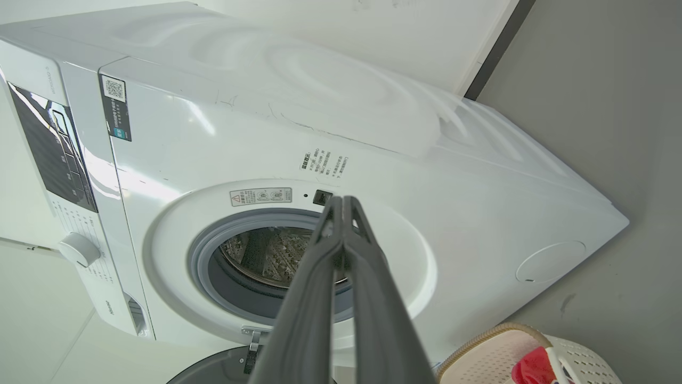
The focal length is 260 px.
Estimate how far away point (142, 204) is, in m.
0.33
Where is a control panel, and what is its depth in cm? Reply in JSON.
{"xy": [53, 149], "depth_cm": 29.2}
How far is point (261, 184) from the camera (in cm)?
33.7
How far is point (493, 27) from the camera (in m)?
0.74
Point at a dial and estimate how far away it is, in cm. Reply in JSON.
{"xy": [78, 249], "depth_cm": 37.2}
